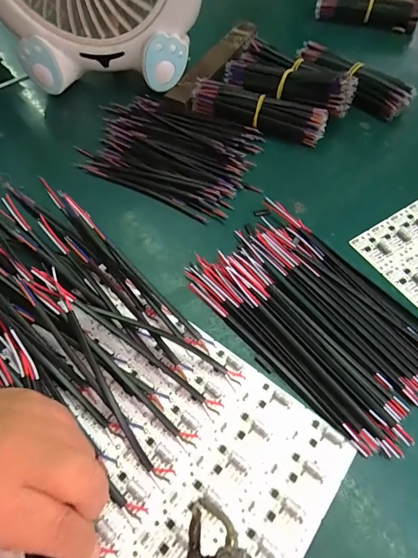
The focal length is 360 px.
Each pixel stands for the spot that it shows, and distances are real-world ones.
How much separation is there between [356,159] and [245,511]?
349mm

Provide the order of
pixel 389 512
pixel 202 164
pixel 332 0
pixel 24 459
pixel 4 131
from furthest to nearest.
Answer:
pixel 332 0 > pixel 4 131 > pixel 202 164 > pixel 389 512 > pixel 24 459

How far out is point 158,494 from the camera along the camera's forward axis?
221 mm

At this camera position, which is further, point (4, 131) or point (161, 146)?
point (4, 131)

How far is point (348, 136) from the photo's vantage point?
402 mm

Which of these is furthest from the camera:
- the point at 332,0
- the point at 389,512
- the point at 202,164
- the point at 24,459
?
the point at 332,0

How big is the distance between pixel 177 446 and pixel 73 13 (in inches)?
17.93

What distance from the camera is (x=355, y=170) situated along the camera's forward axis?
1.252 feet

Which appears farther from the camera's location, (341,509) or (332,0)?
(332,0)

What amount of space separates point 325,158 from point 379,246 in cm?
12.3

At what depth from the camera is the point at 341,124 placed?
407 mm

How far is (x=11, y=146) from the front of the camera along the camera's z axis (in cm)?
40.3

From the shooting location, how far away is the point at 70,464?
0.18 m

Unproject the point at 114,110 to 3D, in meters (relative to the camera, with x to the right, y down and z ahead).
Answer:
(-0.110, -0.196, 0.418)

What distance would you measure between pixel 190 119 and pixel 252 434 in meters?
0.33

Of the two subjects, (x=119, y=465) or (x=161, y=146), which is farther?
(x=161, y=146)

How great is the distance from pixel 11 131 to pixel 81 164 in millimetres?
116

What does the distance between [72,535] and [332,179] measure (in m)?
0.36

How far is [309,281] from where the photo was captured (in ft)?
0.97

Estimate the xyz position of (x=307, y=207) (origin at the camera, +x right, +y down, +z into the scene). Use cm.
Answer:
(9.5, -6.9, 34.5)

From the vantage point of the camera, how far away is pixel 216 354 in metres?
0.27

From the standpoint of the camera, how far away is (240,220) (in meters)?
0.33

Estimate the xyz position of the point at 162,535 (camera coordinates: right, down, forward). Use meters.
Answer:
(-0.027, 0.150, 0.210)
